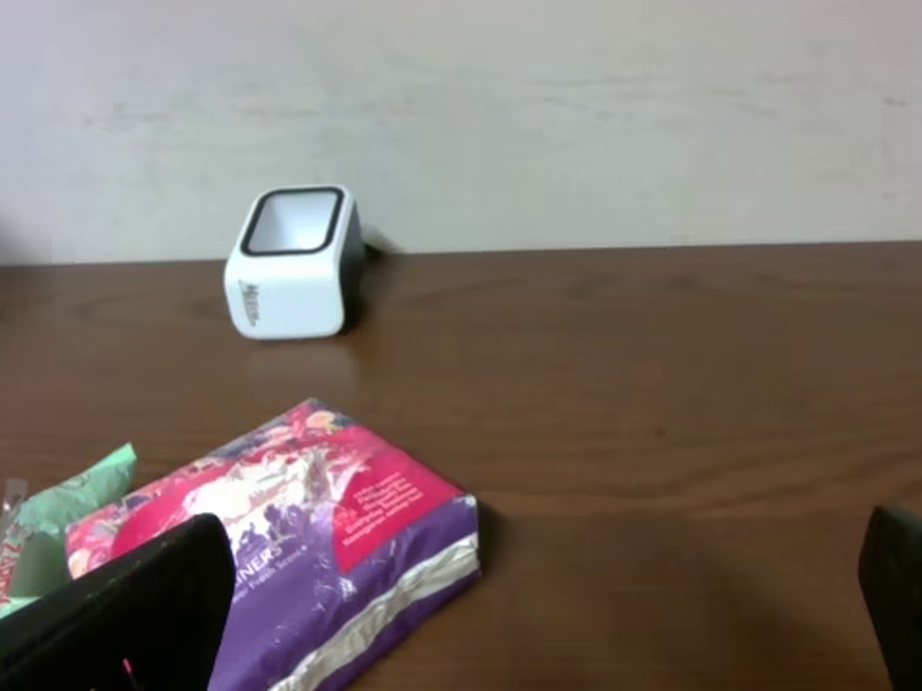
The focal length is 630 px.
In the wrist view, how should the gripper be shifted to sit in line with the teal packet? 20.9 centimeters left / 11.5 centimeters down
Given the gripper's current pointing direction, how far ahead of the fingertips is the teal packet? 11.3 centimeters
